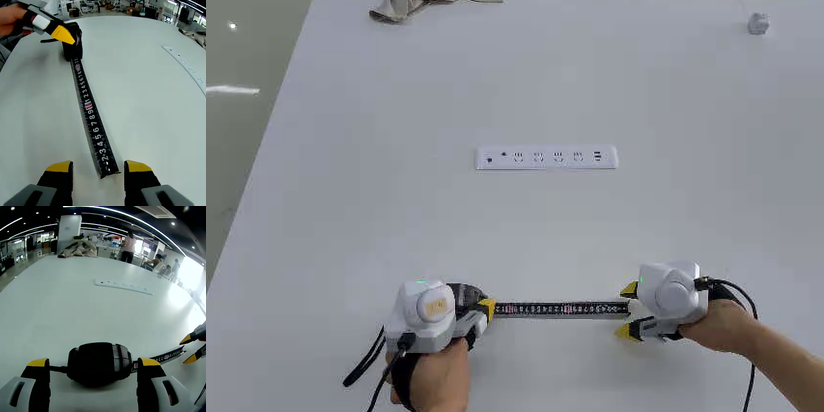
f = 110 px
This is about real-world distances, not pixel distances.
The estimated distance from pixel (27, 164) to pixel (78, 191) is 4 in.
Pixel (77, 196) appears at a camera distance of 4 in.
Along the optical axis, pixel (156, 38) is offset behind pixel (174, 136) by 8 in.
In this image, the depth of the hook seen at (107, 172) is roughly 4 in.
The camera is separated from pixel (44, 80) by 8 in.
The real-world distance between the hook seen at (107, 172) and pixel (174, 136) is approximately 5 in.
